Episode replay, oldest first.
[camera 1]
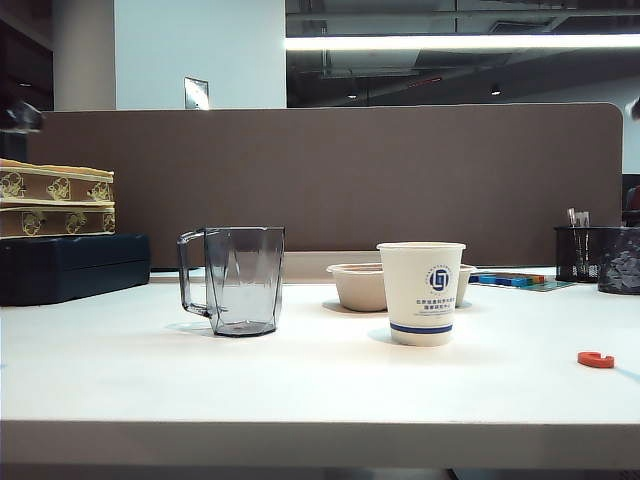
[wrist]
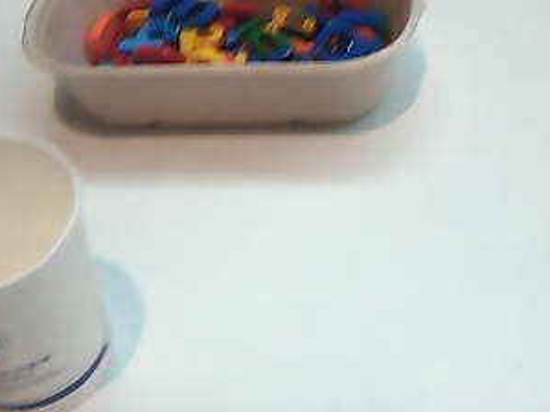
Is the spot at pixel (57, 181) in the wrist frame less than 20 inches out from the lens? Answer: Yes.
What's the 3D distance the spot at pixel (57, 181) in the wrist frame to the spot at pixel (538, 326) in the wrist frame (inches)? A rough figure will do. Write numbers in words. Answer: Seven inches.
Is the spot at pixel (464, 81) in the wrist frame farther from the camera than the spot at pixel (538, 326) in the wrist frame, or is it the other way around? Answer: The spot at pixel (464, 81) in the wrist frame.
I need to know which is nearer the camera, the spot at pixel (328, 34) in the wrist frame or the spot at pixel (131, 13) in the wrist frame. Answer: The spot at pixel (328, 34) in the wrist frame.
